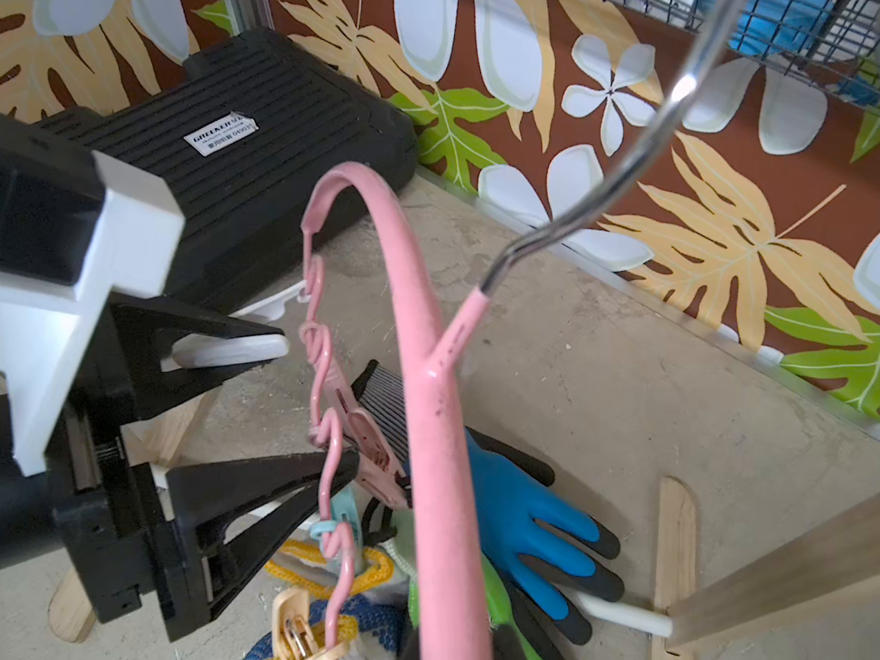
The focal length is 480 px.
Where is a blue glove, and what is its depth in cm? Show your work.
Location: (513, 499)
Opposite edges: (497, 570), (562, 500)
Apparent size = sqrt((562 - 497)^2 + (570 - 500)^2) = 96 px
Real size: about 6.7 cm
Distance from the camera = focal length * real size / apparent size = 480 * 6.7 / 96 = 33.5 cm
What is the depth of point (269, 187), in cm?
46.2
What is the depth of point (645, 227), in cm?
51.0
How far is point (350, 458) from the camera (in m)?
0.212
